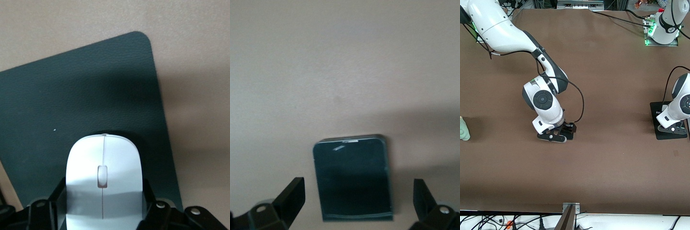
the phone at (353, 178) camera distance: 7 inches.
